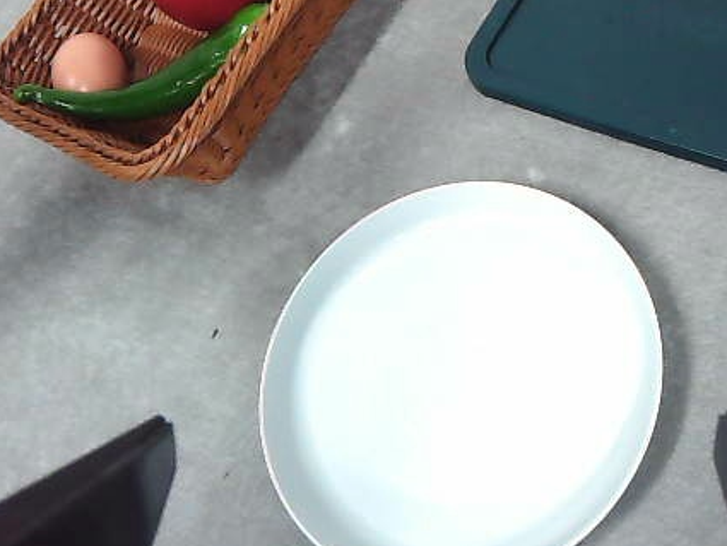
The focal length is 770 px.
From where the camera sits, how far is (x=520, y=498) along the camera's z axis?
314mm

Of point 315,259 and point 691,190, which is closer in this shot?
point 691,190

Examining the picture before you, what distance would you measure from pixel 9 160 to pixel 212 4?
193mm

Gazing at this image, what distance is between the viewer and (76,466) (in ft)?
0.356

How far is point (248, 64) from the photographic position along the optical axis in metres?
0.415

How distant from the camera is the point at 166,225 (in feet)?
1.554

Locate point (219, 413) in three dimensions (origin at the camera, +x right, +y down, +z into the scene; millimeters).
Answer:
(-72, 71, 400)

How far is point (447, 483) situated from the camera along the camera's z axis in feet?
1.083

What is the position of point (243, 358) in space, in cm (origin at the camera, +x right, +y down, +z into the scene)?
(-6.1, 4.4, 40.9)

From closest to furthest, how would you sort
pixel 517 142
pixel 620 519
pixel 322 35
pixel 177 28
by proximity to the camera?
pixel 620 519
pixel 517 142
pixel 322 35
pixel 177 28

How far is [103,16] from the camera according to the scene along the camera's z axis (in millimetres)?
538

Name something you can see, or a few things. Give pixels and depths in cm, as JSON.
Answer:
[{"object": "green chili pepper", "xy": [149, 86], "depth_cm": 47.5}, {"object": "plate", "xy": [462, 379], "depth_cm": 34.7}, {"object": "brown egg", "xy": [88, 65], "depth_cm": 49.7}]

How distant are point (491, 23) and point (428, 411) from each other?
0.731ft

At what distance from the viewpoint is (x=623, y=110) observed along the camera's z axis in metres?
0.371

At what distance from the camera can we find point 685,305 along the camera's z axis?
32.3cm

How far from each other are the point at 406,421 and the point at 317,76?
232 mm

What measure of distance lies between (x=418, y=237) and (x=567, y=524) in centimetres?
15.6
